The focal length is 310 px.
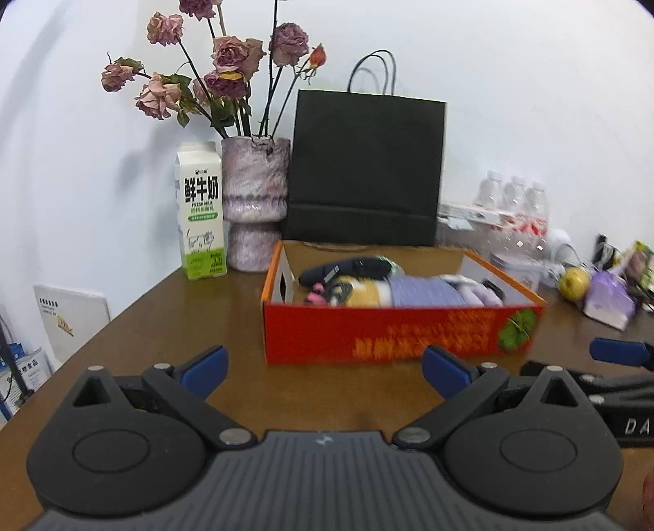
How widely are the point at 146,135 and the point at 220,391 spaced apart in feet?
2.07

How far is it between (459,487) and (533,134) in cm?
76.2

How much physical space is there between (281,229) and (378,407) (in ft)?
1.26

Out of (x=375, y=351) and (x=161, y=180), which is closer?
(x=375, y=351)

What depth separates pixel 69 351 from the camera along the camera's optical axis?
806mm

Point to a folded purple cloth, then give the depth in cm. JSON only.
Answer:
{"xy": [425, 291], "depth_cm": 38.2}

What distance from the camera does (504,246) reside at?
0.57 m

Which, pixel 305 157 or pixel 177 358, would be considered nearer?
pixel 177 358

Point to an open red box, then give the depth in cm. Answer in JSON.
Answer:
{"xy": [391, 335], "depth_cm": 29.5}

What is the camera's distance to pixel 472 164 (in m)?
0.57

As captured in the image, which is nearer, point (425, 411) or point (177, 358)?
point (425, 411)

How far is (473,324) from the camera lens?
29.9 cm

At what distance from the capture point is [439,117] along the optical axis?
437 mm

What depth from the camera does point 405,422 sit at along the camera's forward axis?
0.23m

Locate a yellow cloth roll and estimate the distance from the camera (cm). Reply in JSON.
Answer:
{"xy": [362, 295], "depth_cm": 35.4}

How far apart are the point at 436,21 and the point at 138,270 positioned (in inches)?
37.22

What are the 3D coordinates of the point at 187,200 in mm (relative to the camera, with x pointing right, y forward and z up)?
(-227, 455, 118)

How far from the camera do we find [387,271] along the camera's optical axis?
408 mm

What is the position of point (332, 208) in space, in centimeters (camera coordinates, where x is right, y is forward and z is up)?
(1.0, 51.0, 10.9)

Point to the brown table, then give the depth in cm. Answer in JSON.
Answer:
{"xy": [171, 326], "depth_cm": 35.2}

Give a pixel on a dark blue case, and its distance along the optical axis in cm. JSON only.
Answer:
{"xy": [347, 267], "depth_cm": 38.5}

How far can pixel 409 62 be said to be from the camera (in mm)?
509
